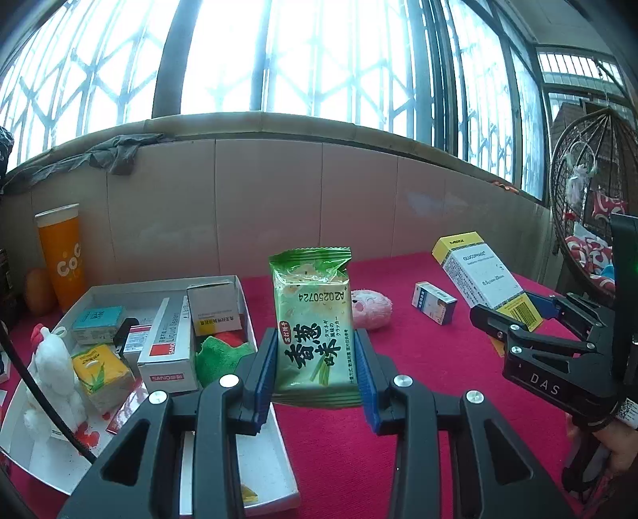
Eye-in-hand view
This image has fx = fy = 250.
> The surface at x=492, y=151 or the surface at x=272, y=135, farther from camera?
Of the surface at x=492, y=151 and the surface at x=272, y=135, the more remote from the camera is the surface at x=492, y=151.
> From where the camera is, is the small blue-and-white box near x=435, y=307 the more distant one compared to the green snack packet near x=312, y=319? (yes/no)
yes
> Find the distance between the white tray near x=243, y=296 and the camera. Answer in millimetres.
The camera sees the white tray near x=243, y=296 at a depth of 286 millimeters.
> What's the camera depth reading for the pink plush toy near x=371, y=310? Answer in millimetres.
From the viewpoint of this photo, the pink plush toy near x=371, y=310 is 279 millimeters away.
